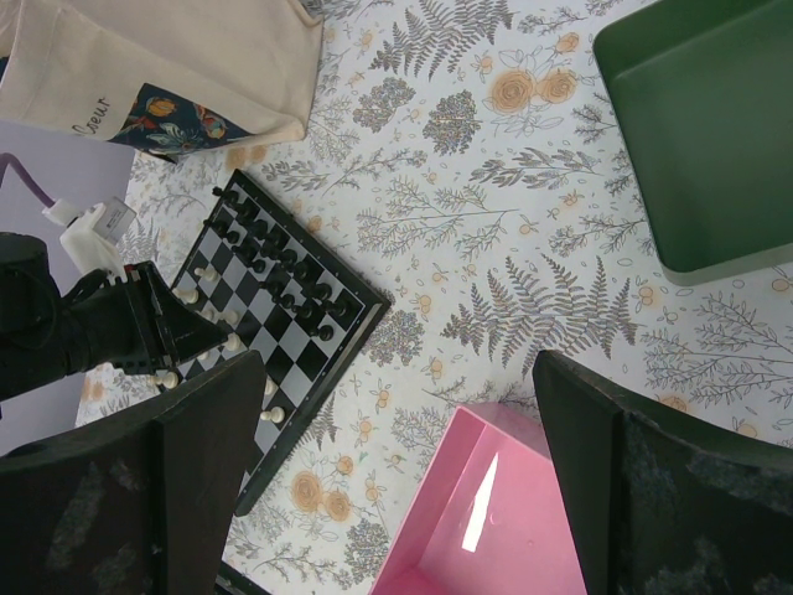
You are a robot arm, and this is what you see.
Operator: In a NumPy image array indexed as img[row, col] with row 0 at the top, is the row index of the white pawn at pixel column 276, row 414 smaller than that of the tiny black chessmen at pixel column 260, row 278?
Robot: No.
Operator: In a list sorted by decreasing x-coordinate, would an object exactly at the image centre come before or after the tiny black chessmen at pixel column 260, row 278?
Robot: Before.
